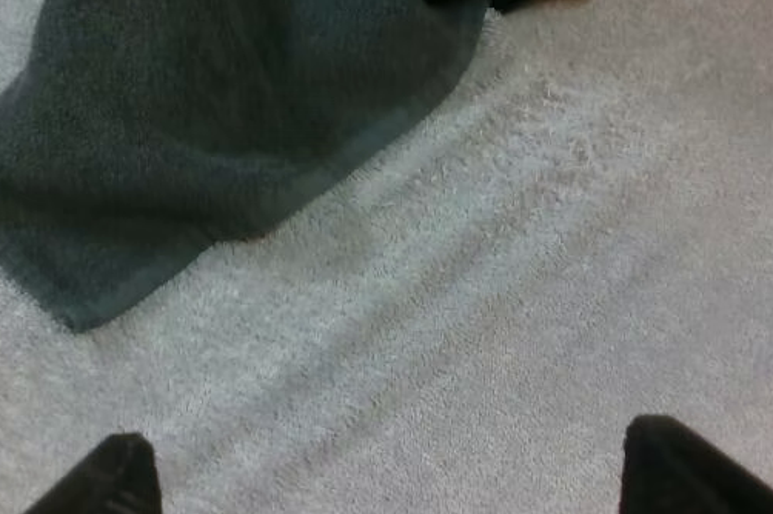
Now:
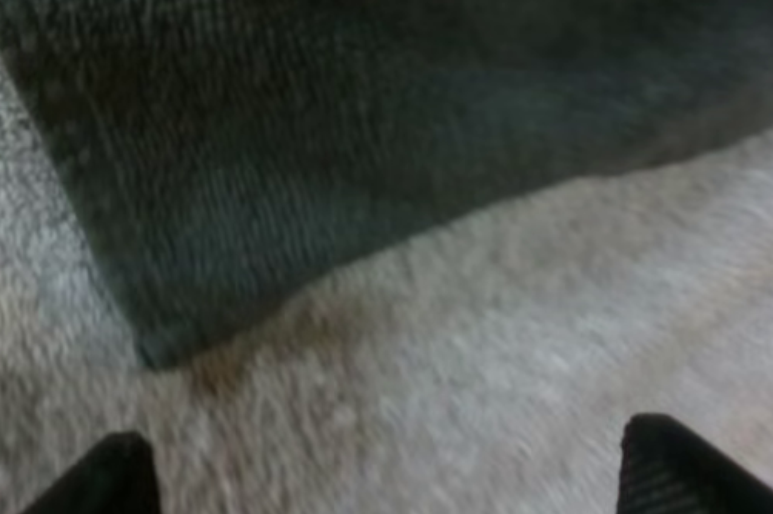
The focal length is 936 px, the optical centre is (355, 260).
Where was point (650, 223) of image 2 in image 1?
[358, 250]
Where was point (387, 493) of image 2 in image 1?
[223, 381]
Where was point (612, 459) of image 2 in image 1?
[351, 366]
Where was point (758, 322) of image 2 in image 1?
[427, 296]
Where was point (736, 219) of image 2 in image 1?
[407, 247]
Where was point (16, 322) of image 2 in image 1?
[32, 303]
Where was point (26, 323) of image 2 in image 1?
[37, 304]
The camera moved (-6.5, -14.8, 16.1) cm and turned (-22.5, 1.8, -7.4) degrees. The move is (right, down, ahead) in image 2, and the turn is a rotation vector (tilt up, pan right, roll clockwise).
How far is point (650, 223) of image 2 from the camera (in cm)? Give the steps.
Same point in image 1: (358, 250)
Lens distortion: small
Without the rotation = (358, 250) rotated by (22.5, -1.8, 7.4) degrees = (354, -140)
Shift in y = -140 - 223 = -363 px
Pixels from centre = -140 - 260 = -400 px
Depth = (focal length × move down - pixels from centre × move ahead) / shift = (936 × (-14.8) - (-400) × 16.1) / (-363) = (-13852.8 - (-6440)) / (-363) = -7412.8 / (-363) = 20.4 cm
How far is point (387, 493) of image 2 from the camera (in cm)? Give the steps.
Same point in image 1: (223, 381)
Lens distortion: small
Without the rotation = (223, 381) rotated by (22.5, -1.8, 7.4) degrees = (198, -14)
Shift in y = -14 - 493 = -507 px
Pixels from centre = -14 - 260 = -274 px
Depth = (focal length × move down - pixels from centre × move ahead) / shift = (936 × (-14.8) - (-274) × 16.1) / (-507) = (-13852.8 - (-4411.4)) / (-507) = -9441.4 / (-507) = 18.6 cm
